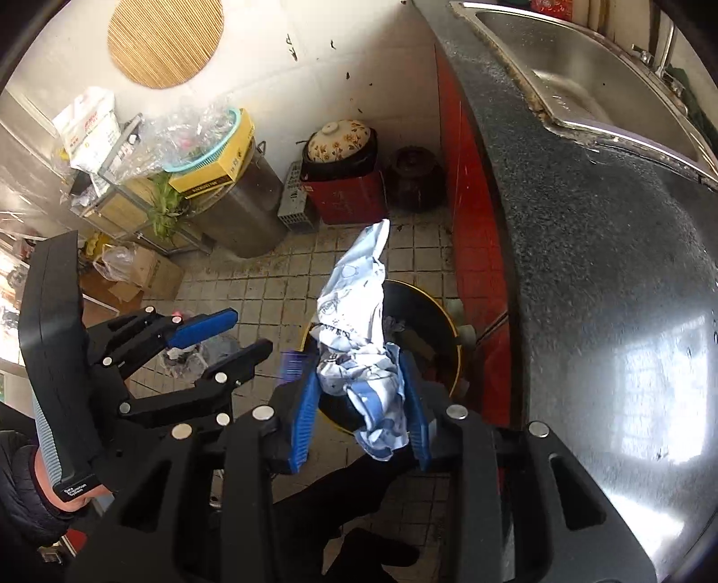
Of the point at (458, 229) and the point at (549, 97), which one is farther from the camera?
the point at (458, 229)
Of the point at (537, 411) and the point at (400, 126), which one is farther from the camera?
the point at (400, 126)
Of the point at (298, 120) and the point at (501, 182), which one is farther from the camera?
the point at (298, 120)
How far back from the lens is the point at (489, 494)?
approx. 1.6 inches
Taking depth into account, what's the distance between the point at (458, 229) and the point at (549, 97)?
approx. 20.8 inches
